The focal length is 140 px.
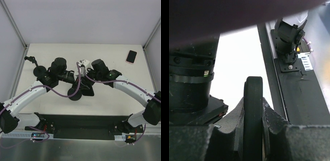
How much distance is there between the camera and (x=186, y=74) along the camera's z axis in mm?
132

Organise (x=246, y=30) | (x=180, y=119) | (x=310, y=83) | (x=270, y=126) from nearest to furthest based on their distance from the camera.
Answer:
(x=270, y=126) < (x=180, y=119) < (x=310, y=83) < (x=246, y=30)

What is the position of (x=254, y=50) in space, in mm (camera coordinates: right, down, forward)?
(19, -110, 524)

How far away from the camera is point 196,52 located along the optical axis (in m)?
0.130

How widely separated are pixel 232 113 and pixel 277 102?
0.354m

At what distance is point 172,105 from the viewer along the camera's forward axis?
134 millimetres

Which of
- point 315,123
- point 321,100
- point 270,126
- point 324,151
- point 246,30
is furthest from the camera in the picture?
point 246,30

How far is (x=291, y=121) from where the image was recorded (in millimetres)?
406

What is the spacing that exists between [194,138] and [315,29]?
661mm

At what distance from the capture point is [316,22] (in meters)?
0.604

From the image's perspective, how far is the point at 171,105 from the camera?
0.441ft

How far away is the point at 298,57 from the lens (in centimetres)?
51.0

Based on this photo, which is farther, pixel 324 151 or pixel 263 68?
pixel 263 68

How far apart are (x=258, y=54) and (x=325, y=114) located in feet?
0.972

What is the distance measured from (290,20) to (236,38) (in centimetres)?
23.1

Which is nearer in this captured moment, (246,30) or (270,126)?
(270,126)

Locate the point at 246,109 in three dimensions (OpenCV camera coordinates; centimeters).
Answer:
(-0.2, 1.9, 9.5)

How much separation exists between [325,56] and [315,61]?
0.169ft

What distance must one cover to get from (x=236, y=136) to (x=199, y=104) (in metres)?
0.095

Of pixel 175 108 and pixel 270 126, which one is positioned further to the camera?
pixel 175 108

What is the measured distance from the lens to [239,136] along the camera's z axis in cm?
6.9

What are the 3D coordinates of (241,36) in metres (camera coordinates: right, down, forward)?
(-0.030, -0.169, 0.553)

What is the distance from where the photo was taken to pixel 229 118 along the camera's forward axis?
0.088 m
